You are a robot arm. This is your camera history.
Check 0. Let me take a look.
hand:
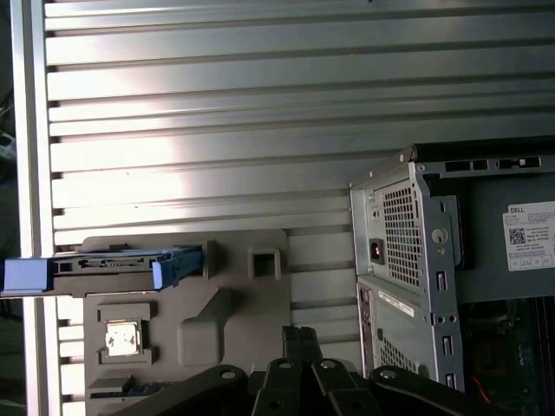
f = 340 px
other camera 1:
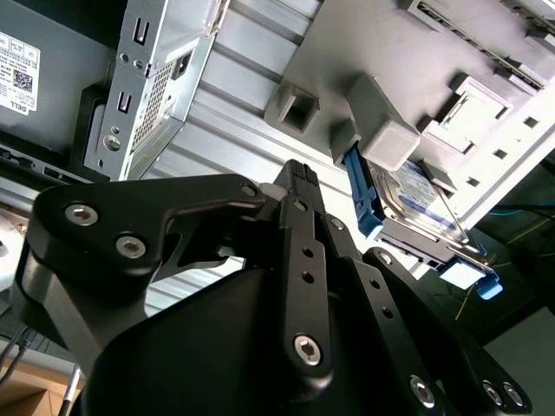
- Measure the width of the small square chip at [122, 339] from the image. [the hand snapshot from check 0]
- 0.035 m
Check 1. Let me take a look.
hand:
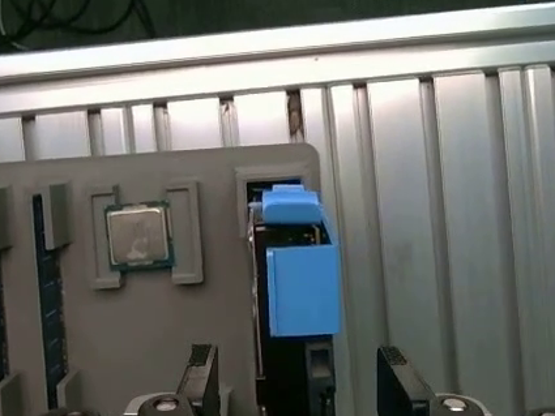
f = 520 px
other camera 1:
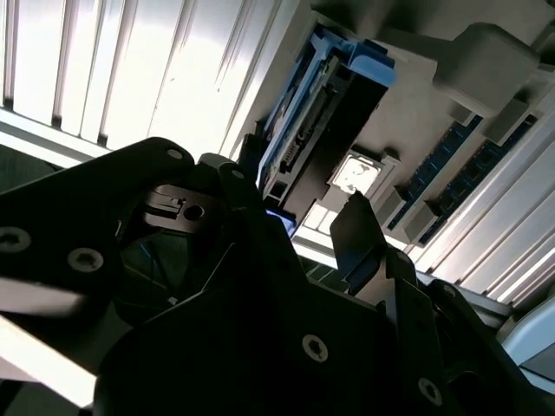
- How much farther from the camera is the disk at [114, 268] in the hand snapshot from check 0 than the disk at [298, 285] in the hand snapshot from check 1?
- 0.066 m
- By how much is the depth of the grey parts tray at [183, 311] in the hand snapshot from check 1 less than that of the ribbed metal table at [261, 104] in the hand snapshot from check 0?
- 0.078 m
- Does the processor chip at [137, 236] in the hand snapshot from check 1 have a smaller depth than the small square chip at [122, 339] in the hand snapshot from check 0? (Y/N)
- Y
